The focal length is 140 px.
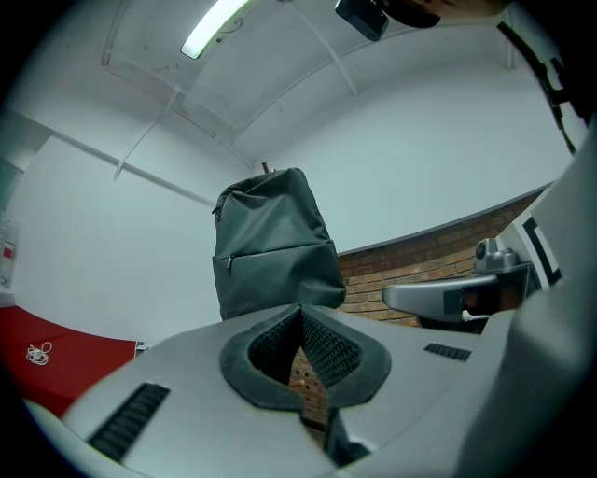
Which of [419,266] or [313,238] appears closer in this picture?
[313,238]

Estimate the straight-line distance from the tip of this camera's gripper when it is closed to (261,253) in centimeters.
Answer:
20.5

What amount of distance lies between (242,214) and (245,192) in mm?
92

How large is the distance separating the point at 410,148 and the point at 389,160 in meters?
0.177

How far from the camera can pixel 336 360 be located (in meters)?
0.063

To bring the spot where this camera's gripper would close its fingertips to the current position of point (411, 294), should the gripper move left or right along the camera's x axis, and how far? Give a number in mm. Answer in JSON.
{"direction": "right", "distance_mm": 82}

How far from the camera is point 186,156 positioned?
3.767 feet

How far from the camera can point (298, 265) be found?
28.4 cm

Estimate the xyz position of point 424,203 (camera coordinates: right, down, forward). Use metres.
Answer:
(0.697, -0.195, 0.620)

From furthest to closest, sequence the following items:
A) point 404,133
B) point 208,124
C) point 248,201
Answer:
1. point 208,124
2. point 404,133
3. point 248,201

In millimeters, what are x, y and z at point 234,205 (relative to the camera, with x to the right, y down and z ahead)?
(-188, -93, 382)

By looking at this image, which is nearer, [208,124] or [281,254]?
[281,254]

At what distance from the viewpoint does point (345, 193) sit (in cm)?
94.2

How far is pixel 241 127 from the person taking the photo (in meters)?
1.477

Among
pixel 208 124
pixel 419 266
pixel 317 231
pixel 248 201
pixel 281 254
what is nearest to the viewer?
pixel 281 254

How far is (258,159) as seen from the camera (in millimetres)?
1899

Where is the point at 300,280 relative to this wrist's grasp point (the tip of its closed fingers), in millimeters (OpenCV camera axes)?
(-5, 33, 170)

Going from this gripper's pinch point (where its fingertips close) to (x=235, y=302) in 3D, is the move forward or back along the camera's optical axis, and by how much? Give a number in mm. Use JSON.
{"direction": "forward", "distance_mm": 140}

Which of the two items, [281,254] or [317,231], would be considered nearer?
[281,254]

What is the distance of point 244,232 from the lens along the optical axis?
325mm

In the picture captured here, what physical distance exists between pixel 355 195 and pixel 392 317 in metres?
0.790

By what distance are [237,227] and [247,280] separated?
0.464ft

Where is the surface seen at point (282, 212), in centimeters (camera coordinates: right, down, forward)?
(-4.6, -6.8, 36.8)

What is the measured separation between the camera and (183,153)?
1.121 meters

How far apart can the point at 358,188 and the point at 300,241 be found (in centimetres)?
77.8

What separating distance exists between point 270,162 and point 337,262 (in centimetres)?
173.1

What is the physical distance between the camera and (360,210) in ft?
2.787
